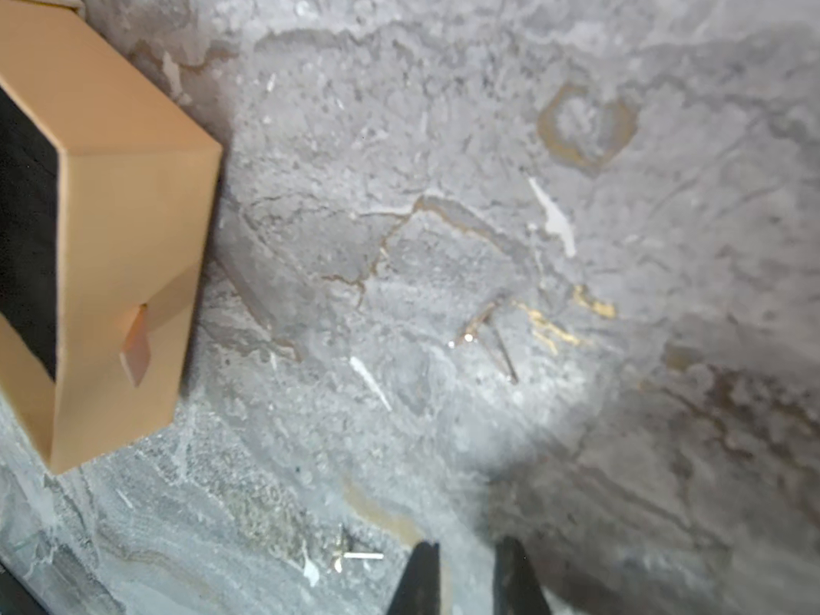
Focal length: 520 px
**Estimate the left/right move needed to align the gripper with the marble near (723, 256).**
Maybe 33mm right.

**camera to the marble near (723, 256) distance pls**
That's 69mm.

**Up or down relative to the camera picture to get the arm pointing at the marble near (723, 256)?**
Up, in the image.

